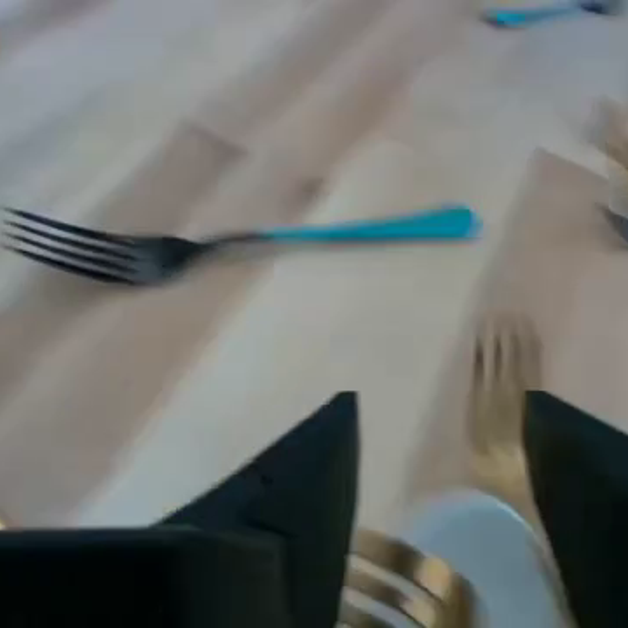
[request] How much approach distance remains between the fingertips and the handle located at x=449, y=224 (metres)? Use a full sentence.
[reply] The axial distance from the jaws to the handle located at x=449, y=224 is 0.195 metres.
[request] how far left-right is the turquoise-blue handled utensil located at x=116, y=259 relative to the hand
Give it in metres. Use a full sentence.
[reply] The side-to-side move that centers the gripper on the turquoise-blue handled utensil located at x=116, y=259 is 0.123 metres left.
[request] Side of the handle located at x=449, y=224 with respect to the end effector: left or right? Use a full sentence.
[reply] Relative to the gripper, the handle located at x=449, y=224 is on the right.
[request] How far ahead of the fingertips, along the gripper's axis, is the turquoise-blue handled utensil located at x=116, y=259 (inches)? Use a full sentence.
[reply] The forward distance from the fingertips along the approach axis to the turquoise-blue handled utensil located at x=116, y=259 is 5.0 inches.
